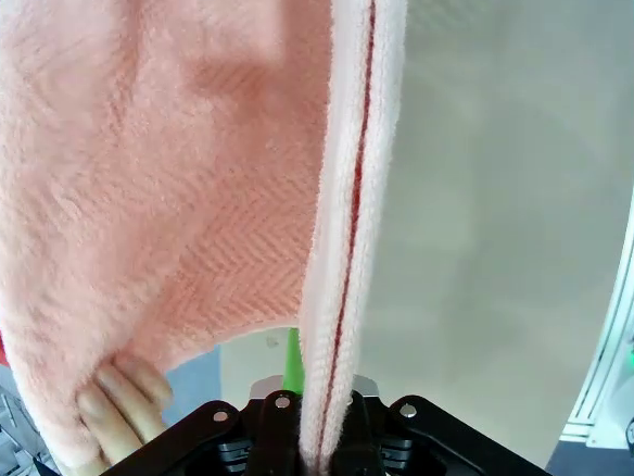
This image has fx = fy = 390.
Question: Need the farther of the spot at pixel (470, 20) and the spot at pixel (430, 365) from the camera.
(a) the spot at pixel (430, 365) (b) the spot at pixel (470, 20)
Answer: a

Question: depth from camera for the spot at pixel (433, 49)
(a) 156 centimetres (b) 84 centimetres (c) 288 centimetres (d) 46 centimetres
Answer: d

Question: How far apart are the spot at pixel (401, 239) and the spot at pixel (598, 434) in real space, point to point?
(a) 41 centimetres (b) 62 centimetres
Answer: b

